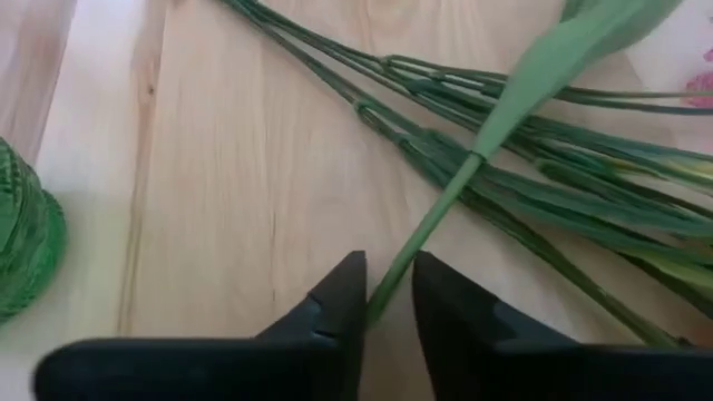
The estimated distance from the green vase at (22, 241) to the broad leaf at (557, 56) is 171 mm.
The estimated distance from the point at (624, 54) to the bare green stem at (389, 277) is 122 mm.
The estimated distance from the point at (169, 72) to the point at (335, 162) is 86 mm.
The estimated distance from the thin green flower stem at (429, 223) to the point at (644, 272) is 65 mm.
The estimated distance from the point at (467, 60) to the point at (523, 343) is 116 mm.
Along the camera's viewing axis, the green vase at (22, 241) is 105 mm out.
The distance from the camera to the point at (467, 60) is 140 mm.
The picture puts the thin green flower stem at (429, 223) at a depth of 111 mm.
